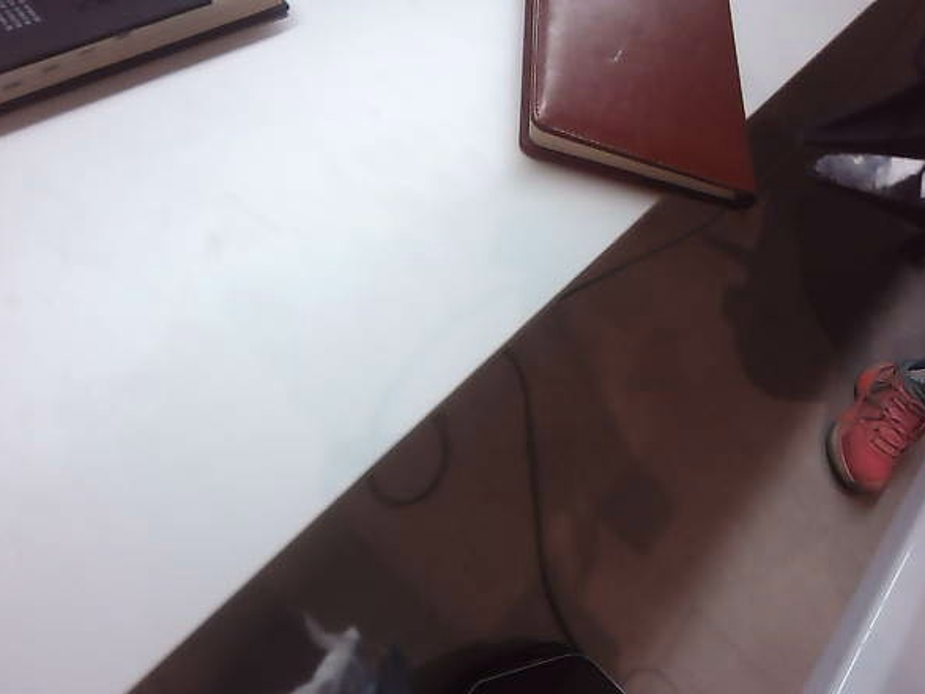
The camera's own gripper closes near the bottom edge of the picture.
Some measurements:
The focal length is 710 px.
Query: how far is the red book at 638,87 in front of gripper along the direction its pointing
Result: That'd be 40 centimetres.
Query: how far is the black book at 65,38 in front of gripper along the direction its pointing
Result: That'd be 30 centimetres.
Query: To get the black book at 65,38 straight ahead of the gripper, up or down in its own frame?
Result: Go up.
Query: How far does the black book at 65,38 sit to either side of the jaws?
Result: My estimate is 16 centimetres left.
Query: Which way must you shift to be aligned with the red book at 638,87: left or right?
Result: Easy: right.
